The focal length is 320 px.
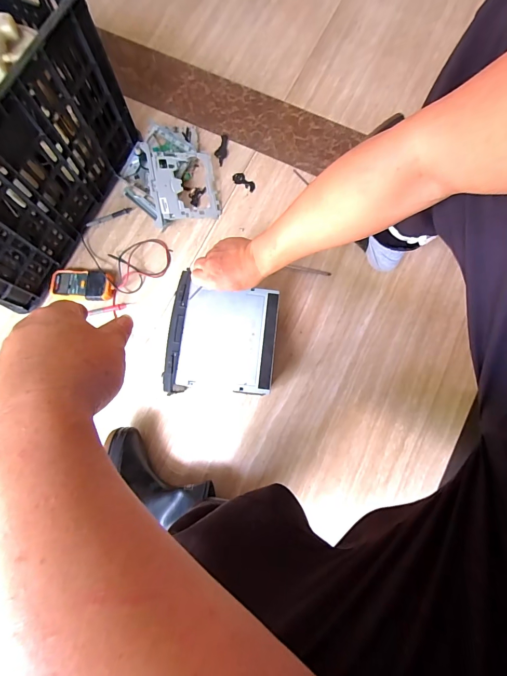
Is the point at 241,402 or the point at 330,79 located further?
the point at 330,79

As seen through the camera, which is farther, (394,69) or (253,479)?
(394,69)

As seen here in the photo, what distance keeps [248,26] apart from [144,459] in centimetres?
106.3

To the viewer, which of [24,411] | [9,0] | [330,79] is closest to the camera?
[24,411]

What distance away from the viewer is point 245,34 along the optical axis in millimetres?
821

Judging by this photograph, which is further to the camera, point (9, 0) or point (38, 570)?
point (9, 0)

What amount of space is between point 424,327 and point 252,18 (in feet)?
2.96

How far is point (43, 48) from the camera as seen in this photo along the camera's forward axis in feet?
1.52

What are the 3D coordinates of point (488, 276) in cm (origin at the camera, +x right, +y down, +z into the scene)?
(24.6, -6.4, 33.7)

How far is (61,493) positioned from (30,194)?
2.049 feet

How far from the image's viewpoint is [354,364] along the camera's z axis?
64.5cm

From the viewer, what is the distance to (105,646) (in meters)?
0.10

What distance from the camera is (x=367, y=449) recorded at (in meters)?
0.61

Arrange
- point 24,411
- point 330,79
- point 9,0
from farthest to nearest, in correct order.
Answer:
point 330,79, point 9,0, point 24,411

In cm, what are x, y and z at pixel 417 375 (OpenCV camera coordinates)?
(32.8, 7.5, 64.1)

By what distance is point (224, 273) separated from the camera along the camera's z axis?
48.3 centimetres

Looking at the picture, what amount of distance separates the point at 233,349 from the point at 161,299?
23.6cm

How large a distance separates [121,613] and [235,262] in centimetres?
42.8

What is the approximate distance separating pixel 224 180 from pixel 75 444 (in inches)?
28.24

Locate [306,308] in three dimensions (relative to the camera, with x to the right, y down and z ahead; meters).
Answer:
(0.110, -0.061, 0.671)

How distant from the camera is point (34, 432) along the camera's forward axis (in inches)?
5.25

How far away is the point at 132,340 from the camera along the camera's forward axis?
26.41 inches

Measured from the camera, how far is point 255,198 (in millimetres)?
727
